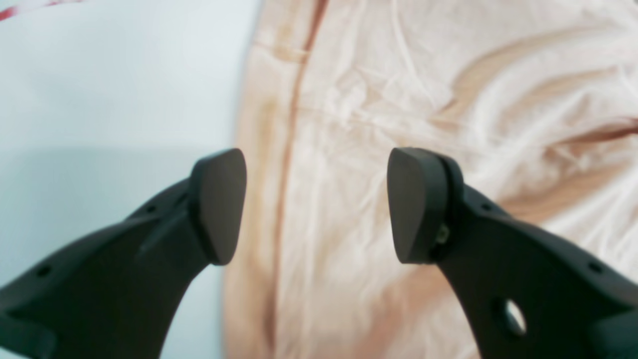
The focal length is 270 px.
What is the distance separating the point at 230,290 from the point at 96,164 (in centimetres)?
11.1

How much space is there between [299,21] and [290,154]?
0.279 ft

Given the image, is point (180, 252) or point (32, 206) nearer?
point (180, 252)

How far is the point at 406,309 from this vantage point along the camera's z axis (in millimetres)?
195

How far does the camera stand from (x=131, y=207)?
0.164m

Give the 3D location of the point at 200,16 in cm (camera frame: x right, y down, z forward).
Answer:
(-7.6, -10.2, 16.5)

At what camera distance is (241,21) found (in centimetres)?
16.8

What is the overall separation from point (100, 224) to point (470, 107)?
25.3cm

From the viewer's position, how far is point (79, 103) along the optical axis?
0.158 m

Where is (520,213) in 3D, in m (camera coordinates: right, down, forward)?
(0.146, 0.023, 0.200)

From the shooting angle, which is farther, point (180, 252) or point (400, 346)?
point (400, 346)

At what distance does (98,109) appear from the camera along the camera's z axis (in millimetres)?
159

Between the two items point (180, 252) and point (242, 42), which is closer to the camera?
point (180, 252)

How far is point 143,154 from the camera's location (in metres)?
0.163

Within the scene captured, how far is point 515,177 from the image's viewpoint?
19.9 centimetres

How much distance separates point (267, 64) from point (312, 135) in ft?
0.174

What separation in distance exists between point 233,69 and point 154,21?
0.175 feet

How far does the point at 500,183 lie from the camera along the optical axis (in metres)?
0.198

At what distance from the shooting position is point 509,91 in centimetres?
19.4

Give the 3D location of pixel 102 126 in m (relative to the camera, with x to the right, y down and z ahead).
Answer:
(-0.132, -0.033, 0.160)

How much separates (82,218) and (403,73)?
22.1 centimetres
